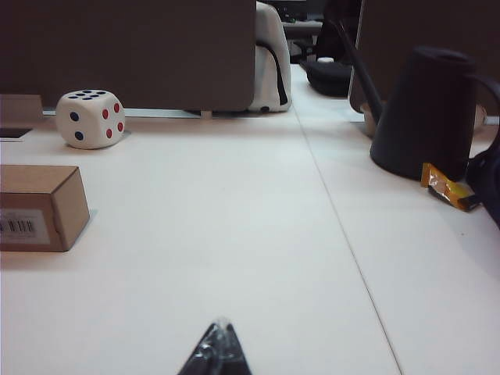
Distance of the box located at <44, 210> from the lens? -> approximately 339 mm
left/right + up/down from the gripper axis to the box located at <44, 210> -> 195 mm left; 115 mm down
